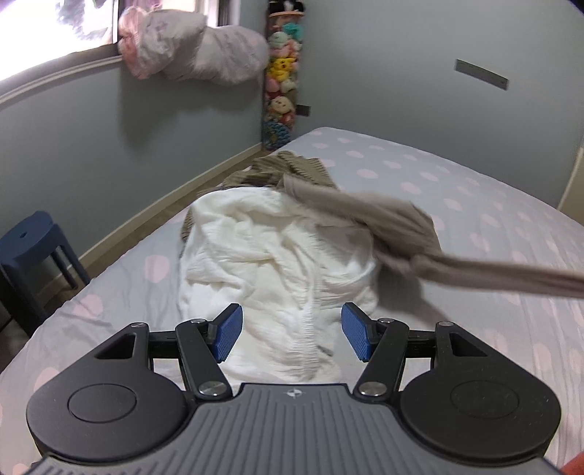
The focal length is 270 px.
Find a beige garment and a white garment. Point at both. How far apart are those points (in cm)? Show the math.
Beige garment: at (406, 239), depth ≈ 40.9 cm
White garment: at (264, 253), depth ≈ 41.8 cm
Difference across the image ≈ 22.4 cm
Depth difference = 41.8 − 40.9 = 0.9 cm
Total distance = √(difference across the image² + depth difference²) = √(22.4² + 0.9²) = 22.4 cm
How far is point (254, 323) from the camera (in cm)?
36.5
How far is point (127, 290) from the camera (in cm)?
43.0
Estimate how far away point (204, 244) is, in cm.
41.6
